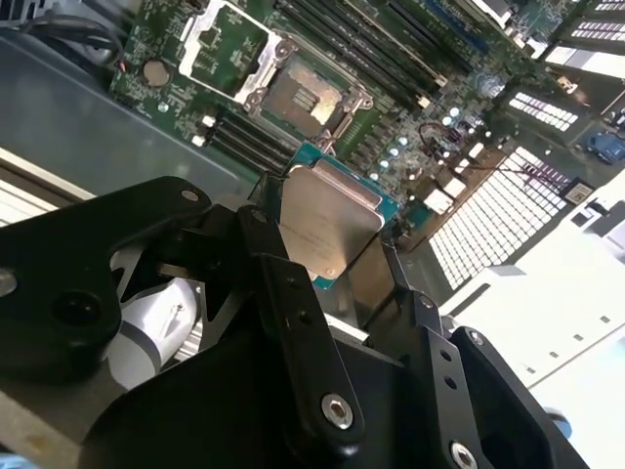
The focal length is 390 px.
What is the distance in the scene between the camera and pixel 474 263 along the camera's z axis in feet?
0.936

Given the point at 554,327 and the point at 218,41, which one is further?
the point at 554,327

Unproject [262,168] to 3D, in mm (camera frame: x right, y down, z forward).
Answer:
(-47, -61, 364)

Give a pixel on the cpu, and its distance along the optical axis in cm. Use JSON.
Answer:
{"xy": [327, 223], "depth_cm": 14.8}

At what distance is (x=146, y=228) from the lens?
86 millimetres

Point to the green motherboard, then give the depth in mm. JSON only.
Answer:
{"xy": [391, 128], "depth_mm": 345}

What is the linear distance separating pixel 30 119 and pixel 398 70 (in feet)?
1.066

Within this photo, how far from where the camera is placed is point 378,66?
317mm

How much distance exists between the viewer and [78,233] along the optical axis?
0.076 m

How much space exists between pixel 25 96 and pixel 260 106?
0.666 ft

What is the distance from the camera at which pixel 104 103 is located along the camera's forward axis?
332 mm

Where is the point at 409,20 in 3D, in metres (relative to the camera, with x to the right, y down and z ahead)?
(0.077, -0.168, 0.302)

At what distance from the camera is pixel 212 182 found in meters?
0.362

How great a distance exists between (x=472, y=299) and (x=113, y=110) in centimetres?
33.3

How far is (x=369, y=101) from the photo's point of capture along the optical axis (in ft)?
1.092

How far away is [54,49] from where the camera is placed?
33.0cm

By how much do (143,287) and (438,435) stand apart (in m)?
0.072

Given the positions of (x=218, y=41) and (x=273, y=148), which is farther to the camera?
(x=273, y=148)

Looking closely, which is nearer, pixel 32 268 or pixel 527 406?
pixel 32 268
